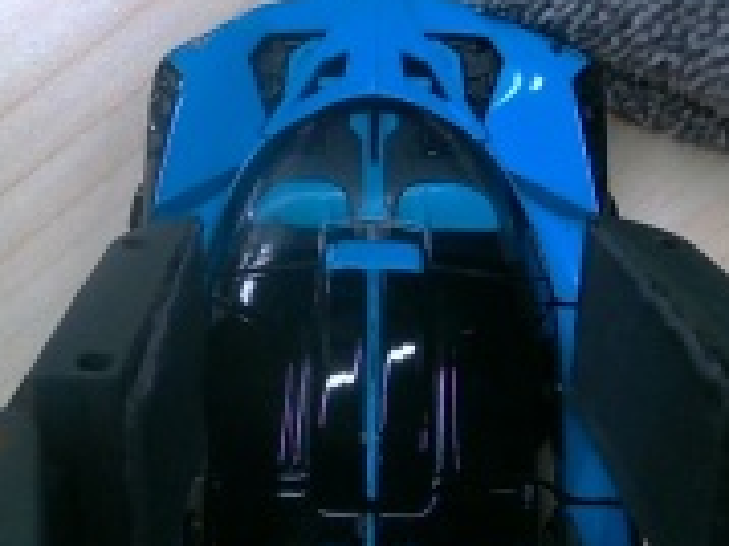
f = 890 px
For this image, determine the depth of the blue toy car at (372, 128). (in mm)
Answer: About 113 mm from the camera.
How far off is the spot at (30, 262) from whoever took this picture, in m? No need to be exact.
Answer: The depth is 0.14 m.
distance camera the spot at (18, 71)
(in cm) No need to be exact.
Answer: Around 16 cm.
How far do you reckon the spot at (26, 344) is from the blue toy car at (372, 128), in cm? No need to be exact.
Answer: That's roughly 7 cm.
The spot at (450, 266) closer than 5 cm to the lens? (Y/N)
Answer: N
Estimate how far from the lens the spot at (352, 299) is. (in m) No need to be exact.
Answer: The camera is 0.09 m from the spot at (352, 299).
